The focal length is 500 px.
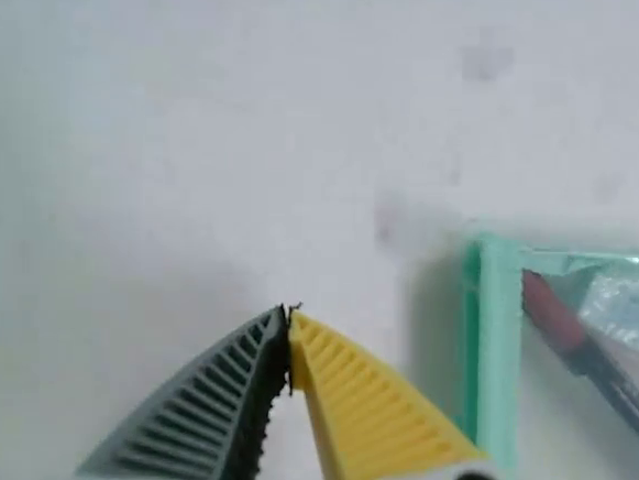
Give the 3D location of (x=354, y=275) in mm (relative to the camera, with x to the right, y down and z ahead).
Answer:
(11, 11, 159)

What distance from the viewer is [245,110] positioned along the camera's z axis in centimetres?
16.9

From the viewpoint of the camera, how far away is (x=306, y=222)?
162 mm

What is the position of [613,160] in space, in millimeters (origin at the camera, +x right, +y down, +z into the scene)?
(98, -27, 166)

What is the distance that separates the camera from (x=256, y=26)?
6.90 inches

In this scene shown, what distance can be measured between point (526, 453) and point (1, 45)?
8.59 inches

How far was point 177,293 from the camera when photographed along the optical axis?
157 millimetres

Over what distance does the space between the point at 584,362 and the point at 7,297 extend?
7.13 inches

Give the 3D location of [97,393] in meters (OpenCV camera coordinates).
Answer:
(-0.067, 0.046, 0.151)

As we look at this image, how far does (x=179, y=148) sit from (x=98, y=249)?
42 mm

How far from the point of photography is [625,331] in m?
0.156

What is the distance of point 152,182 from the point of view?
0.164 m

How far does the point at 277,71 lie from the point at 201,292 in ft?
0.261

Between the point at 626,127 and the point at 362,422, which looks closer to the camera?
the point at 362,422

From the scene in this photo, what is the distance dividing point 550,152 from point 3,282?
7.17 inches

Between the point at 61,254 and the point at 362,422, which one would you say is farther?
the point at 61,254

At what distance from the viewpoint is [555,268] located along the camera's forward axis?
0.522ft

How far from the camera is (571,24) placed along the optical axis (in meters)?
0.176

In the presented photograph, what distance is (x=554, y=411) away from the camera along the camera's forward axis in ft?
0.496

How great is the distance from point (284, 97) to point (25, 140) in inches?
3.44

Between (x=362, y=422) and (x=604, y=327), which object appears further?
(x=604, y=327)
